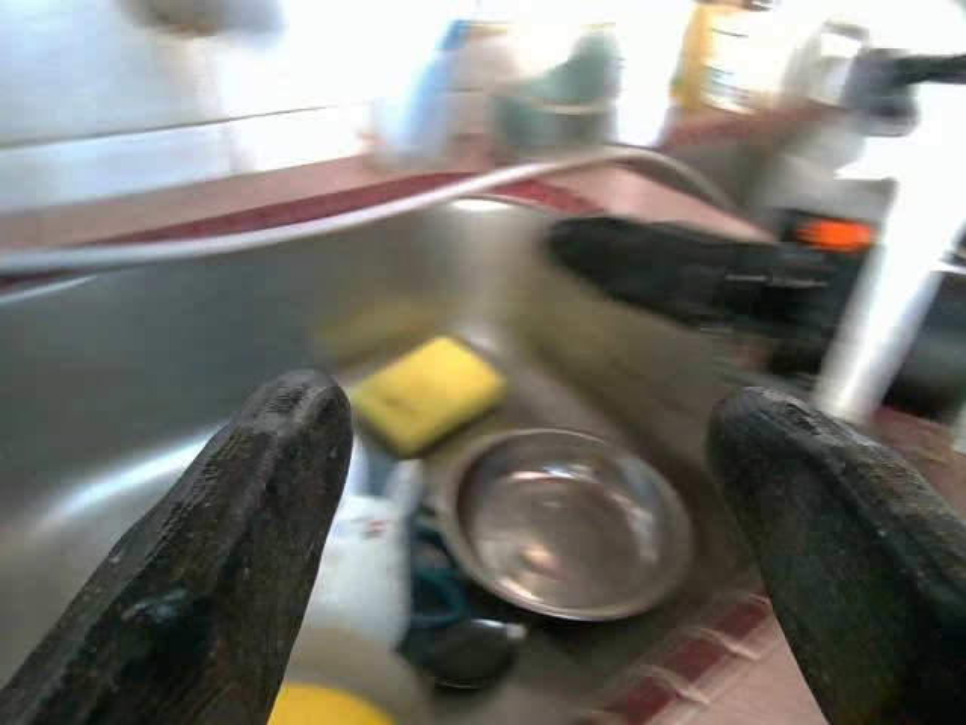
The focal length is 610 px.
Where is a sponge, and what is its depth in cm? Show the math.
Pixel: (441, 385)
Endpoints: (373, 427), (482, 361)
Span in pixels = sqrt((482 - 373)^2 + (427 - 361)^2) = 127 px
Real span ≈ 9.5 cm
Depth = focal length * real span / span in pixels = 610 * 9.5 / 127 = 45.6 cm
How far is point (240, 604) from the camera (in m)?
0.063
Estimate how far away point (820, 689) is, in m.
0.073
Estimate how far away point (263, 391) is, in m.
0.088
